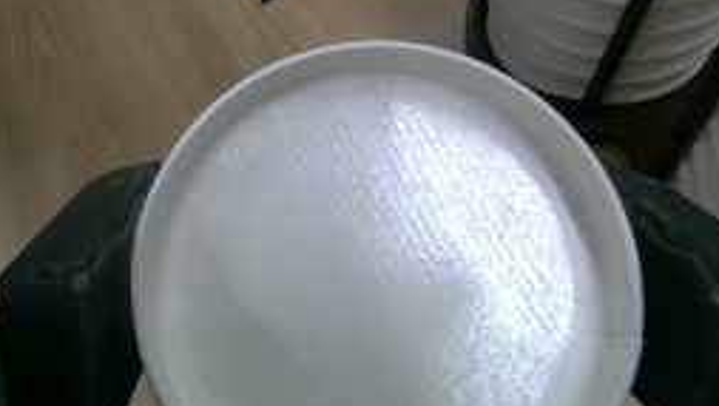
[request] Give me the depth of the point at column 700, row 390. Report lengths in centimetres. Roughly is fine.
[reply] I'd say 8 cm.
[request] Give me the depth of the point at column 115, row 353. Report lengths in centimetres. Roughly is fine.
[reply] I'd say 7 cm.
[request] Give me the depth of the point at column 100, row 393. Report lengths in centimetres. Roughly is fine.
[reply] I'd say 7 cm.
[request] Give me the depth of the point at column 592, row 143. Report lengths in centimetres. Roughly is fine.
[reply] I'd say 25 cm.
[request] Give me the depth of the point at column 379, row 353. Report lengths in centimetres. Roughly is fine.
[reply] I'd say 8 cm.
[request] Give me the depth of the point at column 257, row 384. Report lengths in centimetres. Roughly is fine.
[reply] I'd say 8 cm.
